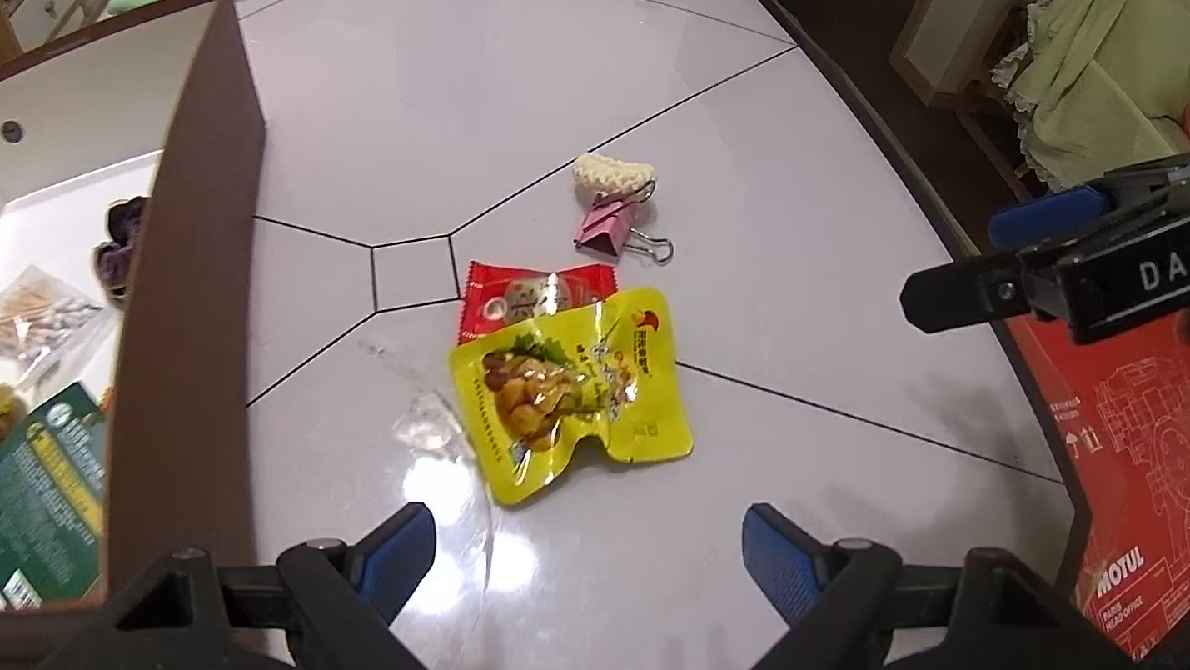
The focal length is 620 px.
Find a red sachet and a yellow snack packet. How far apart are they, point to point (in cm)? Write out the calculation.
Red sachet: at (501, 297), depth ≈ 30.7 cm
Yellow snack packet: at (543, 383), depth ≈ 27.5 cm
Difference across the image ≈ 4.8 cm
Depth difference = 30.7 - 27.5 = 3.2 cm
Straight-line distance = √(difference across the image² + depth difference²) = √(4.8² + 3.2²) = 5.8 cm
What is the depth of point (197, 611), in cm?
7.1
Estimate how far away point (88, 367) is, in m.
0.262
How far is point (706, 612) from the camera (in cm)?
25.2
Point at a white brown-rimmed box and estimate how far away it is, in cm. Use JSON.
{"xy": [145, 101], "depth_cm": 30.5}
